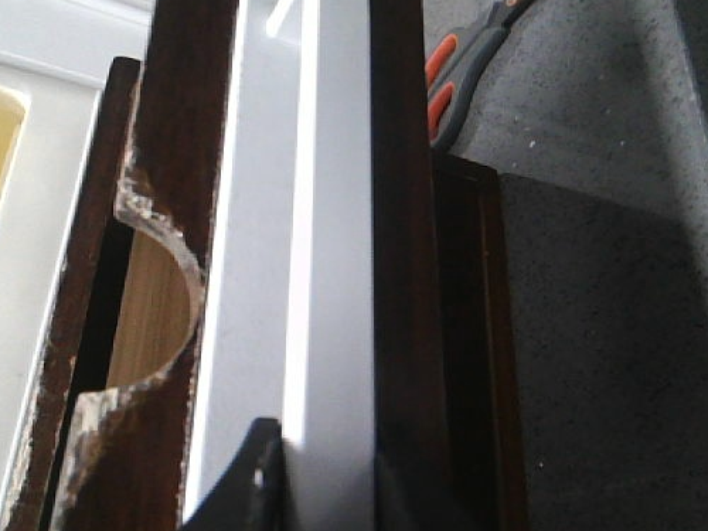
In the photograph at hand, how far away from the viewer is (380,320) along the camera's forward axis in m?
0.122

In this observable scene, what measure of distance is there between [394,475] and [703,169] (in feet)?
0.729

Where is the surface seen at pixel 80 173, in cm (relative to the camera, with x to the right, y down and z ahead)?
(-11.5, -3.9, 29.1)

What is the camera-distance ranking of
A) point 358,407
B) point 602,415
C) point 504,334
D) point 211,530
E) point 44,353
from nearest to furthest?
point 211,530, point 358,407, point 44,353, point 602,415, point 504,334

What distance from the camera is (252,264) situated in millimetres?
128

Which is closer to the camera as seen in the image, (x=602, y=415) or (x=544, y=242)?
(x=602, y=415)

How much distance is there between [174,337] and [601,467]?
0.202 m

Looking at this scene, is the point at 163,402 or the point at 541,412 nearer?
the point at 163,402

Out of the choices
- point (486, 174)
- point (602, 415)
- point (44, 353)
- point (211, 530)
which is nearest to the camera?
point (211, 530)

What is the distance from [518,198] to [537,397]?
0.105 meters

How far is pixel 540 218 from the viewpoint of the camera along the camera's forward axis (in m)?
0.347

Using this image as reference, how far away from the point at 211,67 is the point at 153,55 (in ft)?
0.040

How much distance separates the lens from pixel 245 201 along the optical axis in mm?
132

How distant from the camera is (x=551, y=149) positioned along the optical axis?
35.0cm

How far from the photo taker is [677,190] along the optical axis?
0.896ft

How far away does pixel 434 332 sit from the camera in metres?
0.125

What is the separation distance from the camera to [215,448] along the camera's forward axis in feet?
0.374

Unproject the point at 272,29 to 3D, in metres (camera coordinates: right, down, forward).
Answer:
(-0.017, -0.050, 0.147)

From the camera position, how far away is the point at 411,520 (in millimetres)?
82

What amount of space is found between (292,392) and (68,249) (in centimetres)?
20.2

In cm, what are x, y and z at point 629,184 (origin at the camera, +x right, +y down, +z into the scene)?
(11.4, -3.3, 29.6)

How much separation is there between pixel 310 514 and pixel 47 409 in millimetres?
181

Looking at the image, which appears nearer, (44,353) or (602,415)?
(44,353)
